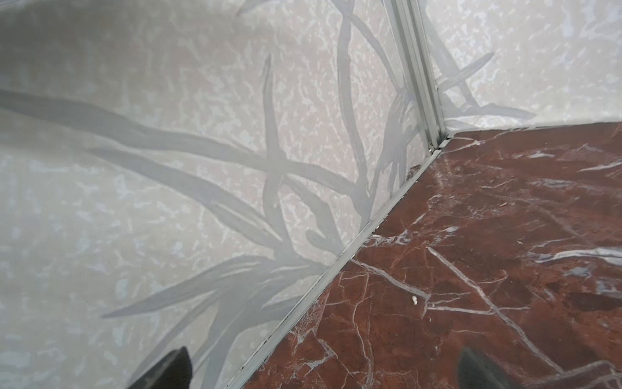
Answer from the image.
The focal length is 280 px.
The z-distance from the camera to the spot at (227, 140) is 31 cm.
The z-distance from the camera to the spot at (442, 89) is 46 cm.
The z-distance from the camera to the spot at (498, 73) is 39 cm.
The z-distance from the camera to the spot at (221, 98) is 31 cm.
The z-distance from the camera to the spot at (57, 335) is 25 cm.
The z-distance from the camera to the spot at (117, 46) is 26 cm.
